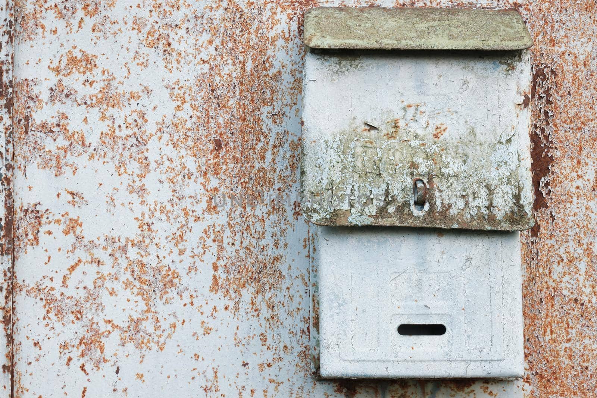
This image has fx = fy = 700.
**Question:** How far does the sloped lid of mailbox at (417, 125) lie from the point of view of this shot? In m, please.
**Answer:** 0.770 m.

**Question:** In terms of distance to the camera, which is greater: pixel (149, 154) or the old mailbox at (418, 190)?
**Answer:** Pixel (149, 154).

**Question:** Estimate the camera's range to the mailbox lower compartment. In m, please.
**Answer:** 0.767 m.

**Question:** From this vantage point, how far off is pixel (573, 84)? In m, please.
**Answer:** 0.864 m.

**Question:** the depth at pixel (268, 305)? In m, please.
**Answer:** 0.863 m.

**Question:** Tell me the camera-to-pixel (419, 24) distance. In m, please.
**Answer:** 0.781 m.

